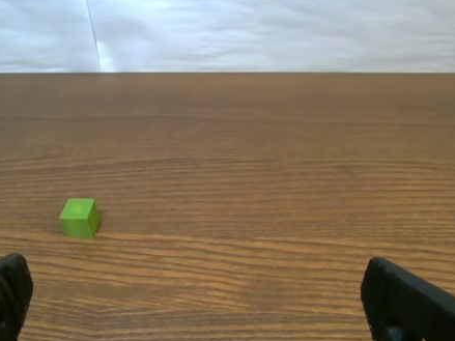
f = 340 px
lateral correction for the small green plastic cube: left
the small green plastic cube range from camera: 31.4 centimeters
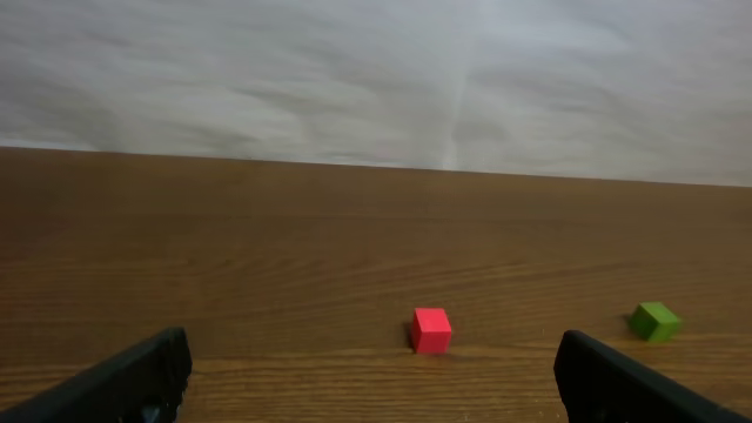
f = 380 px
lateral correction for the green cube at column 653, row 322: right
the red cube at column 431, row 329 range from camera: 31.4 centimeters
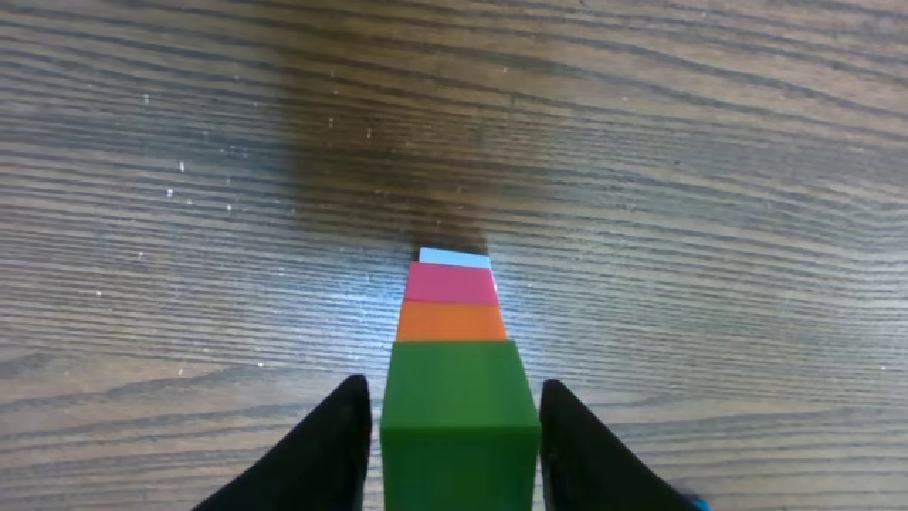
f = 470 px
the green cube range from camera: 7.9 centimeters
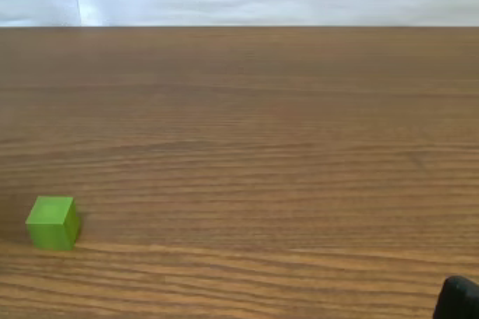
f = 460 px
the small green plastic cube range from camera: 31.4 centimeters
